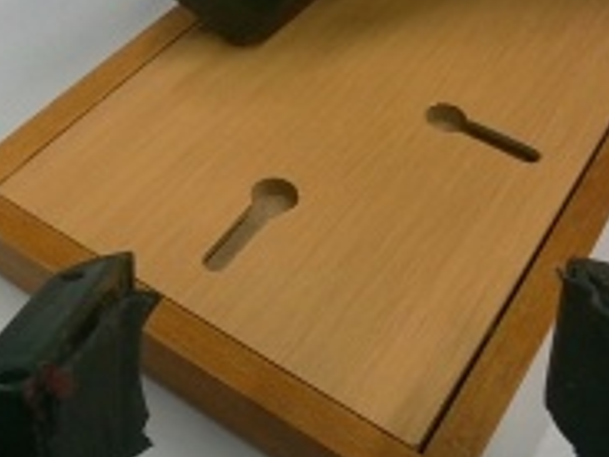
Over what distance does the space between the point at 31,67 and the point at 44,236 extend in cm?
8.5

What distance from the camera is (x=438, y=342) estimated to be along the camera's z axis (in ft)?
0.44

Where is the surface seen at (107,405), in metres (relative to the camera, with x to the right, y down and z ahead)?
(-0.023, 0.021, 0.082)

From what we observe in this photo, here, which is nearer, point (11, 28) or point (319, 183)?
point (319, 183)

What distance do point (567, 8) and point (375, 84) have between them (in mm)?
62

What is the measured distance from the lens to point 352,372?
130mm

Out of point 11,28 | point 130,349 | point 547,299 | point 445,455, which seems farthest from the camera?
point 11,28

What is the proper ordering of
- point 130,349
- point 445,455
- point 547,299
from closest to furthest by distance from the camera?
1. point 130,349
2. point 445,455
3. point 547,299

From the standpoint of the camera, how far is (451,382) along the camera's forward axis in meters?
0.13

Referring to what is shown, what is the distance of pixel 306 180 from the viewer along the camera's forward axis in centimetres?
15.8

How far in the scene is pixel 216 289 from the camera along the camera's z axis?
0.14 m

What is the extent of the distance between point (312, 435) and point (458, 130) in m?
0.09

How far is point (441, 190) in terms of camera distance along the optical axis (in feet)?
0.52

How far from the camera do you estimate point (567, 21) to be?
195 millimetres

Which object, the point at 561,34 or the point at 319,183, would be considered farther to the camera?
the point at 561,34

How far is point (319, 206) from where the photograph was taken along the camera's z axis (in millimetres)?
154

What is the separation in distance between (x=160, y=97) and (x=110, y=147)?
1.9 centimetres

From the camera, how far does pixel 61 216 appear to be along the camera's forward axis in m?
0.15

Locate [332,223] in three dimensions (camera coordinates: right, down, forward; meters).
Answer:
(0.006, -0.001, 0.151)

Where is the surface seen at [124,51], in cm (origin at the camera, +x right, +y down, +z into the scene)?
(-4.5, -4.4, 18.0)

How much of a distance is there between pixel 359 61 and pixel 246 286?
0.235ft

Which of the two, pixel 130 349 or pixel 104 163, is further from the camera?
pixel 104 163

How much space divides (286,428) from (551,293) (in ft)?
0.19
